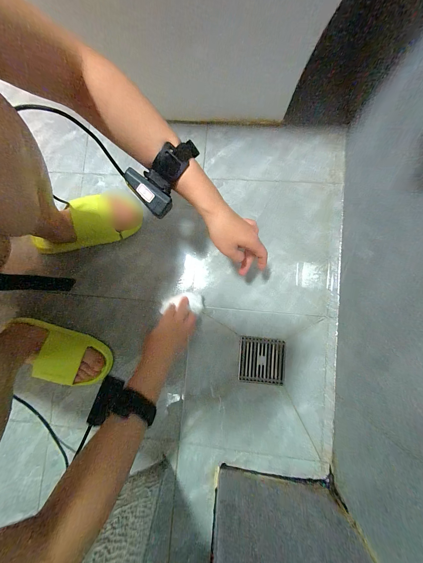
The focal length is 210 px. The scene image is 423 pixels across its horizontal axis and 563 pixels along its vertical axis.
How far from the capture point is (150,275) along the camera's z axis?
19.20 inches

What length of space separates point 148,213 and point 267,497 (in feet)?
2.075

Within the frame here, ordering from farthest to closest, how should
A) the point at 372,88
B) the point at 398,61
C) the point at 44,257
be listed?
the point at 44,257
the point at 372,88
the point at 398,61

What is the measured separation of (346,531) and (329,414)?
0.165 meters

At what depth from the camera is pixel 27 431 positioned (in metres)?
0.467

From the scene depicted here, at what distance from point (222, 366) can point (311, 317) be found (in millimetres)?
225

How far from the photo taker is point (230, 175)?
1.589ft

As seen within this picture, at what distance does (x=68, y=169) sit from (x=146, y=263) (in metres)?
0.319

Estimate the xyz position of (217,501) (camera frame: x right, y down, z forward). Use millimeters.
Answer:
(12, 411, 386)

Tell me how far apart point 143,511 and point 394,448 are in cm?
47.3

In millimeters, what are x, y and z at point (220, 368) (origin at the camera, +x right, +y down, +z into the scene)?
(21, 197, 466)

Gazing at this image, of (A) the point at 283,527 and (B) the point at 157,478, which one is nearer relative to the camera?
(A) the point at 283,527

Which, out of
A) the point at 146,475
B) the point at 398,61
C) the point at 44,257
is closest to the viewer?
the point at 398,61

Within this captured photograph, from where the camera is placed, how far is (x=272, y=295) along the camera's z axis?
464 mm

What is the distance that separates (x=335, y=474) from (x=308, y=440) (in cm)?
7.0

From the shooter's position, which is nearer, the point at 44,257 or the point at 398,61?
the point at 398,61

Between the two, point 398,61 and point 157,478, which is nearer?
point 398,61

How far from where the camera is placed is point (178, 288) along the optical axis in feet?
1.561

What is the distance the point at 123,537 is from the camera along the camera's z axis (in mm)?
325

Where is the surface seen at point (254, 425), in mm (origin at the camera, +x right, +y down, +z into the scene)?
(93, 311, 445)

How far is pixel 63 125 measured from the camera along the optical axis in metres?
0.514

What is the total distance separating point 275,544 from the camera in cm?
32.3

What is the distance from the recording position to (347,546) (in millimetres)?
324
